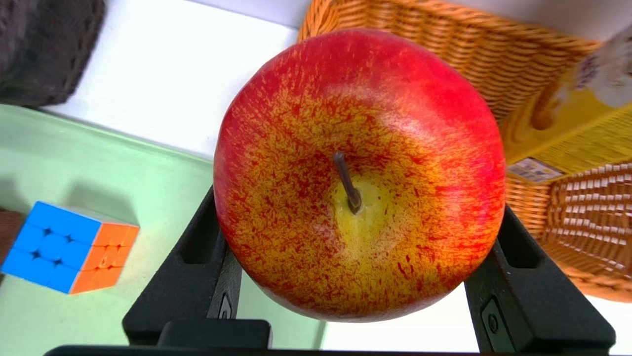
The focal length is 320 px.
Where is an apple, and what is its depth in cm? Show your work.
Location: (360, 173)
Edges: (214, 176), (504, 176)
Size in the image = 504 − 214 = 290 px
Actual size ≈ 6.6 cm
Distance from the camera = focal length × actual size / size in the image = 320 × 6.6 / 290 = 7.3 cm
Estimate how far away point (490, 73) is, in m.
0.29
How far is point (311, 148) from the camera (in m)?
0.07
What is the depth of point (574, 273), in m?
0.21
